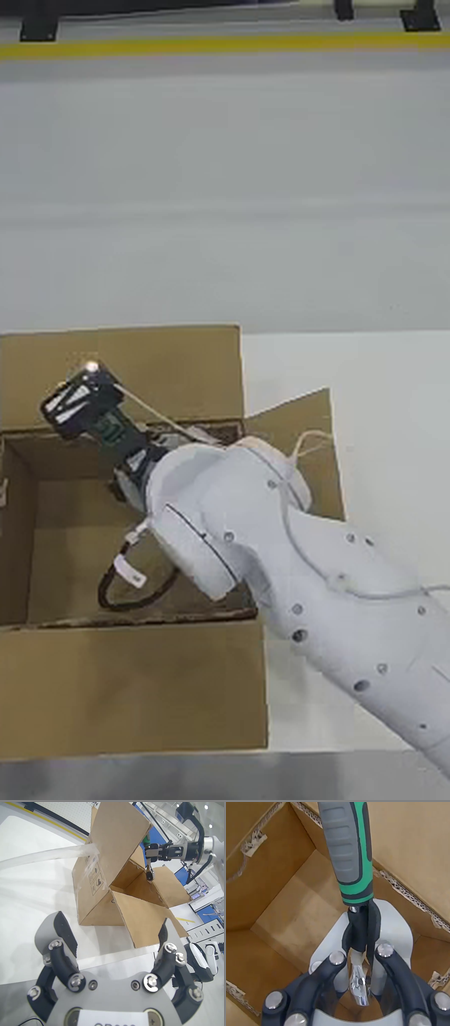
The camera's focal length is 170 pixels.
So how far away from us is the ratchet wrench at pixel <342, 826> in this picture?
A: 40 millimetres
B: 175 millimetres
C: 83 millimetres
C
From where this photo was taken, how far away is the point at <316, 936>?
A: 754 millimetres
B: 1565 millimetres
C: 3249 millimetres
D: 363 millimetres
D
What is the distance between the ratchet wrench at pixel <342, 826> and the point at <358, 850>, measured point to point?
15 millimetres
